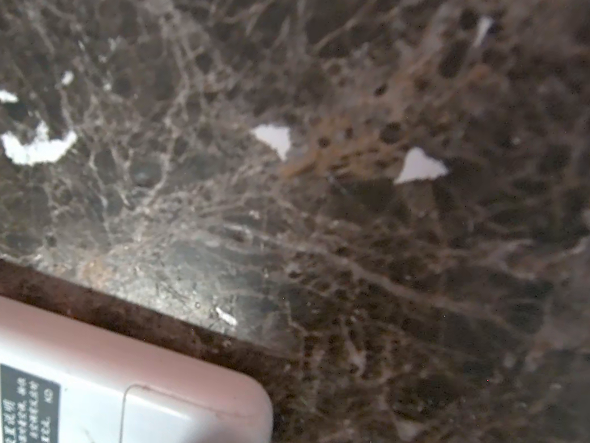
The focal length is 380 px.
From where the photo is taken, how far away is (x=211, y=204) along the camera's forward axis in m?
0.085

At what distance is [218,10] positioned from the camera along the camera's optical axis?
0.255ft

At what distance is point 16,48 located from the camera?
8.1 cm

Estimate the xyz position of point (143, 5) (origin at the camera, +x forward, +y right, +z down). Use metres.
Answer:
(0.078, -0.031, -0.040)

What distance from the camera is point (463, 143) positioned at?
0.080 m

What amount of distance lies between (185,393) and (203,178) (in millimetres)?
45

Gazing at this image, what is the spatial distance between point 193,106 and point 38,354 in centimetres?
6.5

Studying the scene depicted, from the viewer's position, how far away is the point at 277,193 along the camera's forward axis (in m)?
0.084

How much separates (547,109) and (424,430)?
0.066m

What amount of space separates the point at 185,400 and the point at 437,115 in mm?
73

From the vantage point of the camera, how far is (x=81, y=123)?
0.083m

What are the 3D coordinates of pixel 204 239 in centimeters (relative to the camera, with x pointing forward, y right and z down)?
(8.7, -2.1, 0.4)

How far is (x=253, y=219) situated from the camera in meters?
0.085

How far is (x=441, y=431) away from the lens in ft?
0.304

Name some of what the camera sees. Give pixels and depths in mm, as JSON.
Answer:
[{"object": "dark label", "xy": [29, 429], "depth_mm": 81}]
